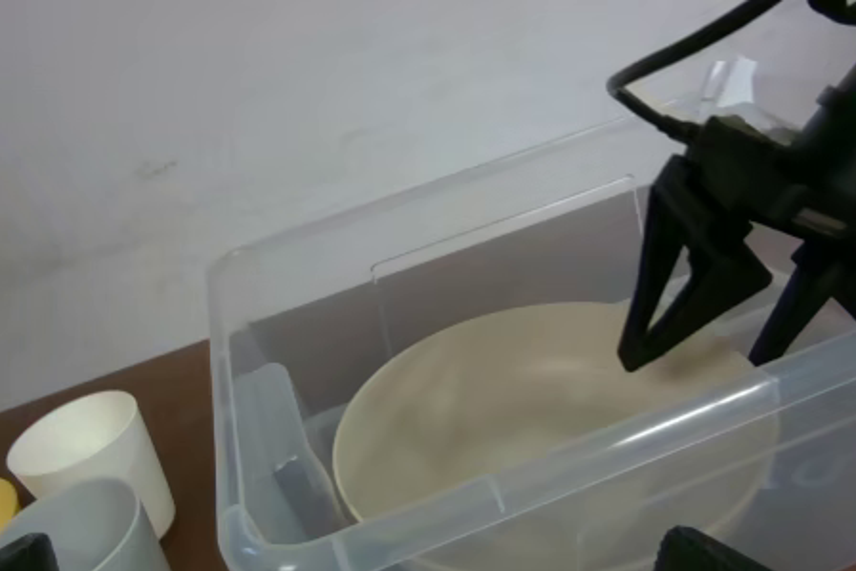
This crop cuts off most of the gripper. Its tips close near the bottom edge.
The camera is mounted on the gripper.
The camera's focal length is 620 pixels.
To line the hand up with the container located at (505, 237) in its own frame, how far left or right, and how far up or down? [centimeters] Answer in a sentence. The alignment correction needed for the container located at (505, 237) in the tool frame is 9.4 cm to the right and 4.6 cm down.
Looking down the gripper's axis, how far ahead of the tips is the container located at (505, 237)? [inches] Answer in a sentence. The forward distance from the fingertips along the tool axis to the container located at (505, 237) is 13.2 in.
